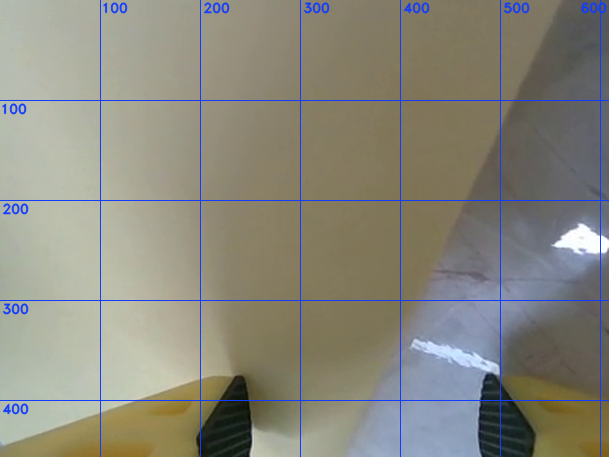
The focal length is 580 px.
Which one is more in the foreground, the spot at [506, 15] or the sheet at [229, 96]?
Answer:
The spot at [506, 15]
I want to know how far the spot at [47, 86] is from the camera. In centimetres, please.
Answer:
10.6 centimetres
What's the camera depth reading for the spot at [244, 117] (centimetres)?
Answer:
8.8 centimetres
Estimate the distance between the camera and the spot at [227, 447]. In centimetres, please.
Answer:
8.6 centimetres
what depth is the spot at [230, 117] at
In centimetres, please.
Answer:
8.9 centimetres
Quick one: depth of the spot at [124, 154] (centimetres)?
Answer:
10.5 centimetres
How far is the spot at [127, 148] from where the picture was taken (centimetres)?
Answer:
10.4 centimetres
